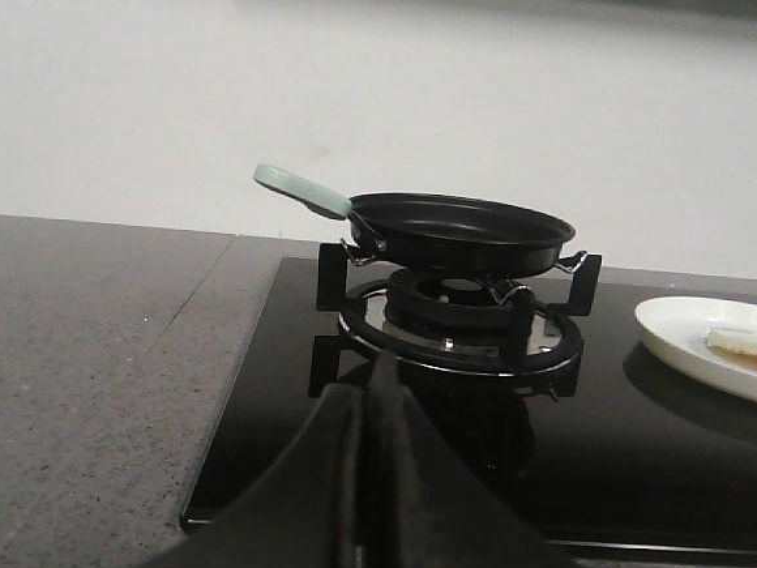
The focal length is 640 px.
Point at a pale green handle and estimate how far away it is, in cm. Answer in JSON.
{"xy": [326, 203], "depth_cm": 37.0}
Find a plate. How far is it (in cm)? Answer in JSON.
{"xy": [675, 323], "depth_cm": 51.9}
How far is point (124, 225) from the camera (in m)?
0.729
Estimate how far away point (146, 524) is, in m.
0.255
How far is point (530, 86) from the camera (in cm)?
69.5
